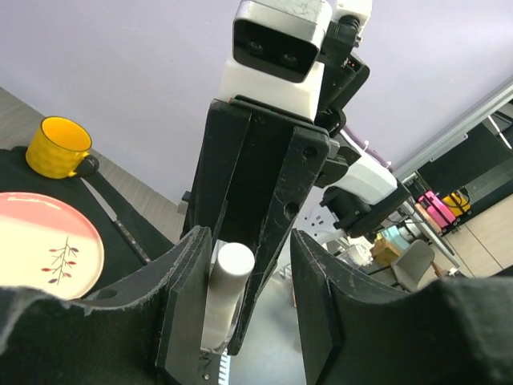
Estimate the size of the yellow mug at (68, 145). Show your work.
Physical size: about 11.2 cm
Endpoints: (52, 178), (79, 125)
Apparent size = sqrt((79 - 52)^2 + (178 - 125)^2) = 59 px
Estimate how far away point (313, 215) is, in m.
0.56
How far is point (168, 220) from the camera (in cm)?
75.7
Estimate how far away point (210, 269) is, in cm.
12.7
